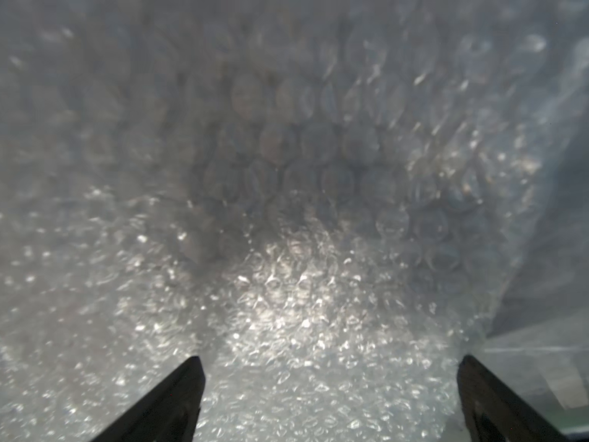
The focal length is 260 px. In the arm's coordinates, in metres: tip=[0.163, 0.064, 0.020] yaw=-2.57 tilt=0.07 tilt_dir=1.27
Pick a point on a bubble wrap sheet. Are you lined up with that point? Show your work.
Bubble wrap sheet: pixel (262, 182)
Going straight down, the gripper lands at: (334, 339)
Gap right in the picture ≈ -0.022 m
Gap up in the picture ≈ 0.064 m
Picture right, in the arm's axes = (cos(yaw), sin(yaw)) = (cos(-2.57), sin(-2.57)) = (-0.841, -0.541)
Picture up, in the arm's axes = (-sin(yaw), cos(yaw)) = (0.541, -0.841)
Move = gap right × picture right + gap up × picture up = -0.022 × (-0.841, -0.541) + 0.064 × (0.541, -0.841) = (0.053, -0.042) m
Target = tip + move = (0.163, 0.064) + (0.053, -0.042) = (0.216, 0.022) m
Length of the move = √(0.053² + (-0.042)²) = 0.068 m
Lined up (within 0.02 m)? 0.068 ≥ 0.02, so no
